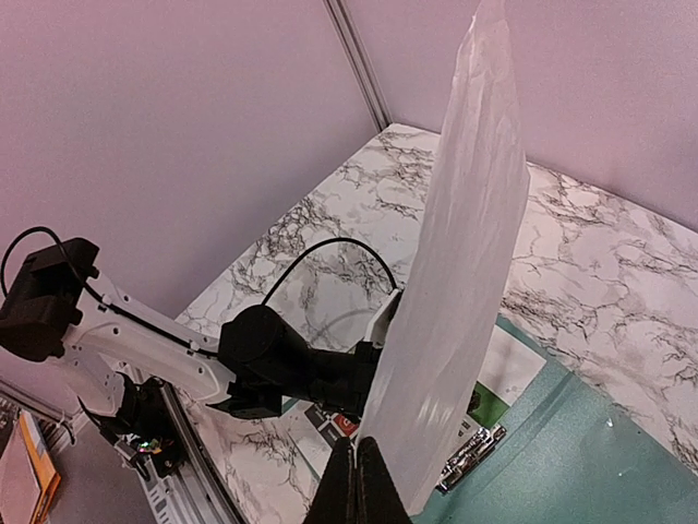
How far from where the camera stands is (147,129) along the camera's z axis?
0.537m

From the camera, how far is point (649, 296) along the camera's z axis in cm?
37.3

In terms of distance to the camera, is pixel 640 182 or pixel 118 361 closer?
pixel 640 182

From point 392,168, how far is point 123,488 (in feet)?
2.586

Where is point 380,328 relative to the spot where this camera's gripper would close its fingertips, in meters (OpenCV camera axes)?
(0.026, 0.010, 0.248)

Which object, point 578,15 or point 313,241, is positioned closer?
point 578,15

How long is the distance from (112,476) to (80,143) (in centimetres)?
58.6

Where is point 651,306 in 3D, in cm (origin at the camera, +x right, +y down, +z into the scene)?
(38.4, 5.9, 36.5)

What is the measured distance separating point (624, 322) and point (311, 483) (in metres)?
0.435

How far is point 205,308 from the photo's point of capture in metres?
0.664

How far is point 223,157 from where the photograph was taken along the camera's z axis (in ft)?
2.144

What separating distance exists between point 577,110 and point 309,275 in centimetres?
50.2

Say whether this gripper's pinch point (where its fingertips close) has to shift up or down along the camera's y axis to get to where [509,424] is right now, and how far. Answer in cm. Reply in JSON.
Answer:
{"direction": "down", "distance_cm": 13.0}

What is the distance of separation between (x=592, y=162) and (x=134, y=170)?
29.74 inches

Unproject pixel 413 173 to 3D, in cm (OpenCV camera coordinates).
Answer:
(11.9, -16.4, 68.4)

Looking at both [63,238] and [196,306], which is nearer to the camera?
[63,238]

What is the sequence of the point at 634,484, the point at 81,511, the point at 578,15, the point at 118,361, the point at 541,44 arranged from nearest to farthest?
the point at 634,484 → the point at 578,15 → the point at 541,44 → the point at 81,511 → the point at 118,361

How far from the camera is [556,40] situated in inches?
15.46

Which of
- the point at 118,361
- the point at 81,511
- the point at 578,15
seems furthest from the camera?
the point at 118,361

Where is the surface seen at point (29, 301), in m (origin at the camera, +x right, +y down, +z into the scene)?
(-0.268, 0.035, 0.229)

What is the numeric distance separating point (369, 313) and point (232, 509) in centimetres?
34.2

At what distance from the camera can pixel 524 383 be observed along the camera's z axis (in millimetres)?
381

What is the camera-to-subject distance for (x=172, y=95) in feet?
1.769

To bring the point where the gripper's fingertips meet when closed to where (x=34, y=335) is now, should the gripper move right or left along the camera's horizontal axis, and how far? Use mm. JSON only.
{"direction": "left", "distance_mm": 271}

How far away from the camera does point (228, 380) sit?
34.5 centimetres

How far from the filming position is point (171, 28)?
482 millimetres

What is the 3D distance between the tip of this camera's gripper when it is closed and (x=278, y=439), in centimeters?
41.5
